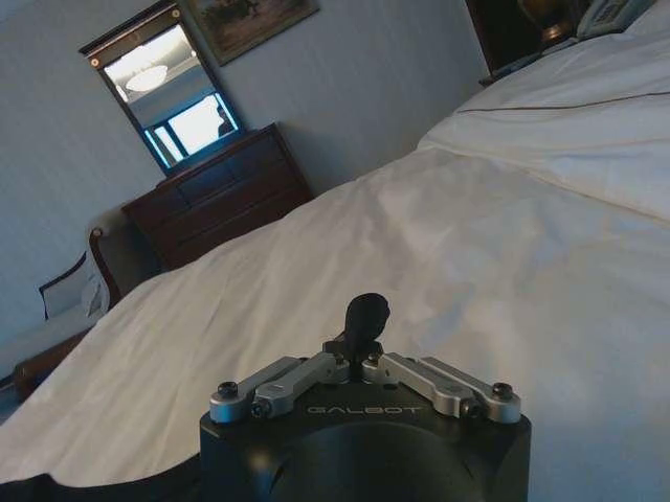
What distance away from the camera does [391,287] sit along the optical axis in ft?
1.760

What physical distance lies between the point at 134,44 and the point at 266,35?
89.2 centimetres

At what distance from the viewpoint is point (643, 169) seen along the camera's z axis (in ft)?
1.456

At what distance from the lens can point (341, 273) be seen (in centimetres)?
65.3

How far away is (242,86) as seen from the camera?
293.4cm

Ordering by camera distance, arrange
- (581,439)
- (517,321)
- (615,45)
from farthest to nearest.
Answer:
1. (615,45)
2. (517,321)
3. (581,439)

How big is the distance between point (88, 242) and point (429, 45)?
104.40 inches

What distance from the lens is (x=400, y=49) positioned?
9.613ft

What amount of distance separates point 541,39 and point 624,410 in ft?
6.701

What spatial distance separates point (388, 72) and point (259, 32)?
0.956m

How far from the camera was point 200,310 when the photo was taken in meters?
0.798

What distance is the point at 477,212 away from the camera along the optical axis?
1.872 feet

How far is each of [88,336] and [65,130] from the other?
2.540 metres

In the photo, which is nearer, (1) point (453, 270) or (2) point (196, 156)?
(1) point (453, 270)

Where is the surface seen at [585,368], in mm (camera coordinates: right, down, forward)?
(186, 83, 296)

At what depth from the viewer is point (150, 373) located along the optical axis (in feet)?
2.130

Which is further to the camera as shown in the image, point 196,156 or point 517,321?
point 196,156

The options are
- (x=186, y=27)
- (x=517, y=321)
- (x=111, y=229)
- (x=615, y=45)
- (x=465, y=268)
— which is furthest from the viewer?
(x=186, y=27)

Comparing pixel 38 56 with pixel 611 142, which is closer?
pixel 611 142

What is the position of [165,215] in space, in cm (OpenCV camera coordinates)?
(-109.8, -26.0, 272.9)

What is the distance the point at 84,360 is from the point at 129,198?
2504 millimetres

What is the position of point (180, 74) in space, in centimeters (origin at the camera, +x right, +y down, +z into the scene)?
(-105.1, -126.5, 285.4)

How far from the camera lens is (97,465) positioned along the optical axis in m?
0.492
